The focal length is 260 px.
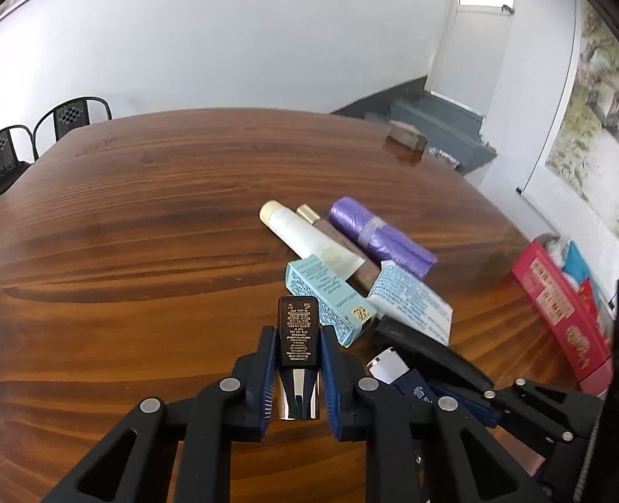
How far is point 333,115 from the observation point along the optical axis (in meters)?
0.703

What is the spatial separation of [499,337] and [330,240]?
0.191 m

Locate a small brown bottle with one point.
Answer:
[298,330]

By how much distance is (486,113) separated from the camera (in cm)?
123.9

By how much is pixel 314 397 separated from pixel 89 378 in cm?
13.8

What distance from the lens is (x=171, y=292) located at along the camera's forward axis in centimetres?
17.0

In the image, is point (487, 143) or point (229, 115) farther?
point (487, 143)

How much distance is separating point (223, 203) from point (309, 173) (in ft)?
0.456

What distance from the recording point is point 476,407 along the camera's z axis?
4.23 inches

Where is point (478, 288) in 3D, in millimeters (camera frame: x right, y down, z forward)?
(185, 37, 244)

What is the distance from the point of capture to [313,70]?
1.504 m

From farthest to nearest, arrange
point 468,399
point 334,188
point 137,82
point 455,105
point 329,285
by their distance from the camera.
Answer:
point 455,105, point 137,82, point 334,188, point 329,285, point 468,399

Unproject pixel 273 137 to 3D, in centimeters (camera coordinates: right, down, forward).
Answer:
(-6.3, -20.6, 44.5)

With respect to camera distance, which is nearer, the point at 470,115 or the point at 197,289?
the point at 197,289

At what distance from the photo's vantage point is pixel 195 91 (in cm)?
139.8

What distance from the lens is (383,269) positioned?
19.9 centimetres

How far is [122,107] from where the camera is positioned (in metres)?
1.268

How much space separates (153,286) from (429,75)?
2341 millimetres

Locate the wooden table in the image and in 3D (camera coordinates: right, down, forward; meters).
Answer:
(128, 280), at (-0.138, 0.021, 0.167)
